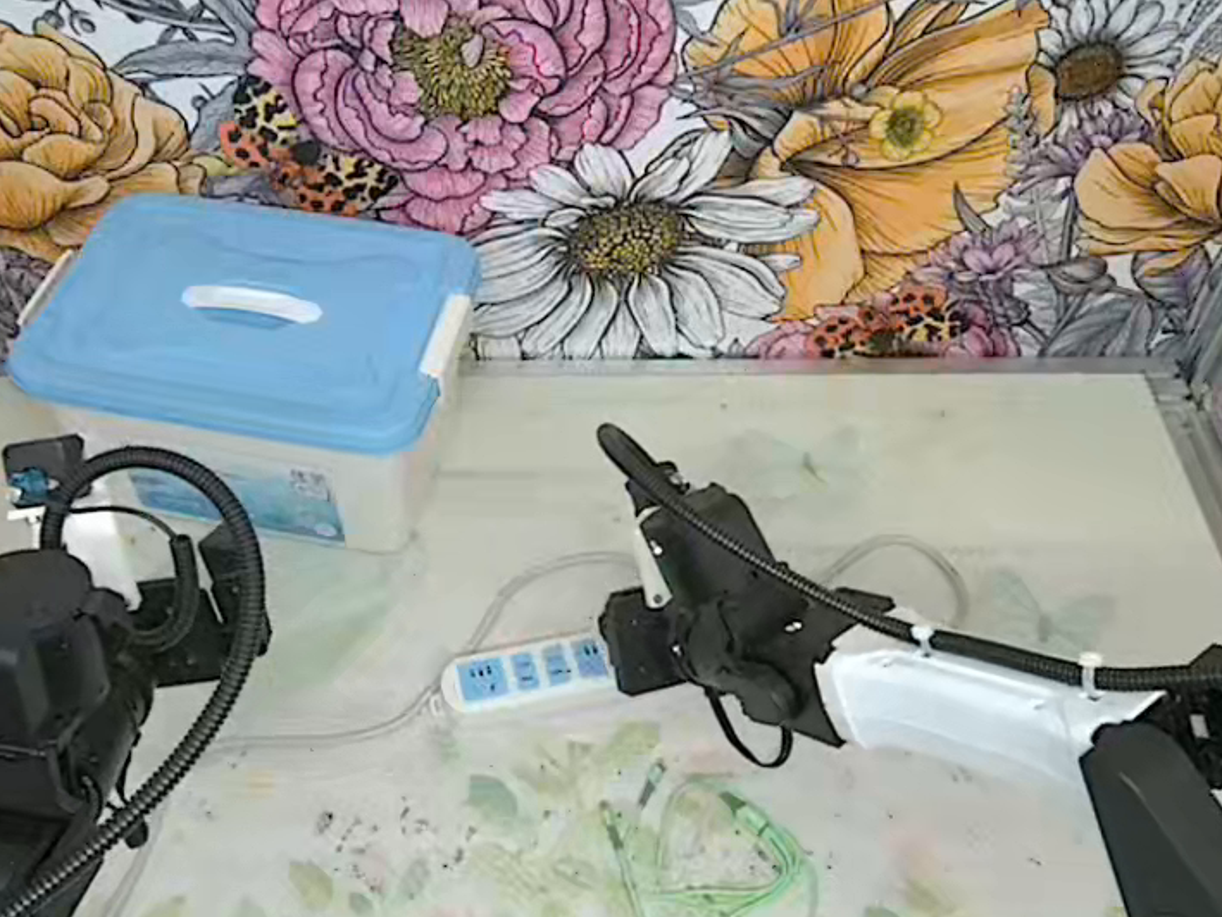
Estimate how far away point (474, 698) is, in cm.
98.9
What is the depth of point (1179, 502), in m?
1.14
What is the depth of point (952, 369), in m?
1.28
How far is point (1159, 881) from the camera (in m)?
0.51
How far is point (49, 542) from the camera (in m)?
0.61
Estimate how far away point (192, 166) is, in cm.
111.6
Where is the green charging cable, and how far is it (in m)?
(810, 874), 0.927 m
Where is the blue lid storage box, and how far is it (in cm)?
(293, 354), 101.0 cm
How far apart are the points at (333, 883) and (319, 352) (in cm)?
39.3
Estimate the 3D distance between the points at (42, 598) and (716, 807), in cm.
55.8
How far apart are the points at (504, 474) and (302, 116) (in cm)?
34.6
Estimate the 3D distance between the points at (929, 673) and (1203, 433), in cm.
77.3
